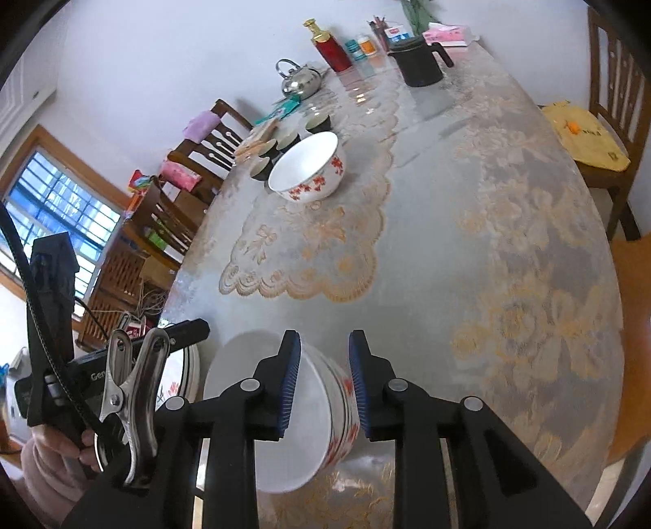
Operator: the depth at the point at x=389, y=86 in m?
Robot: 0.463
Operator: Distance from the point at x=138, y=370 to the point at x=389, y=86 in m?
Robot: 0.661
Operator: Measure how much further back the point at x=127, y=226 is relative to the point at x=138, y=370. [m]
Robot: 0.598
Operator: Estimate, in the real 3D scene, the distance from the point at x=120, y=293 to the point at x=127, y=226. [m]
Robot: 1.448
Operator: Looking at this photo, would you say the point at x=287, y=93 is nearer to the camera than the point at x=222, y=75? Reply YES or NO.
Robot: YES
